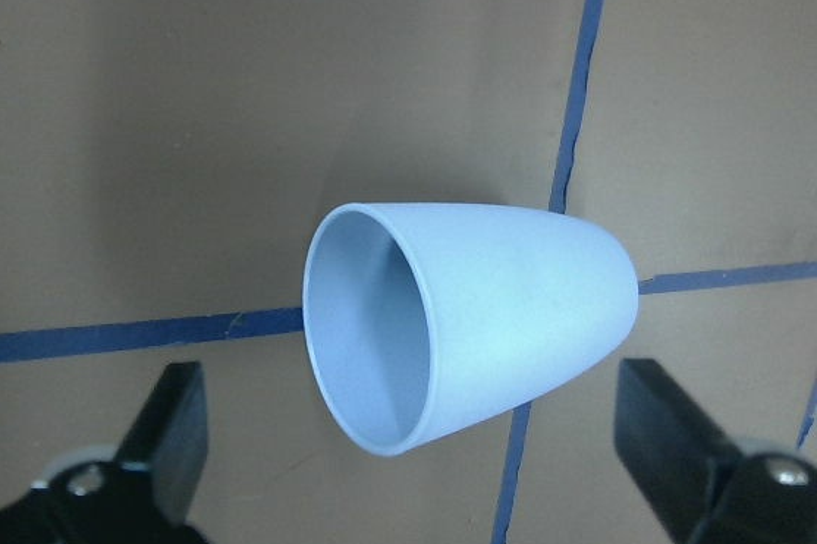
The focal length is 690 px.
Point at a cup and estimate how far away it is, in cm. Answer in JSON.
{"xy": [451, 313], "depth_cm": 17.8}
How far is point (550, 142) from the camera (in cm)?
26.3
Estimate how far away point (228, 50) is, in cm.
18.6
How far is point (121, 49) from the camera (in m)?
0.172
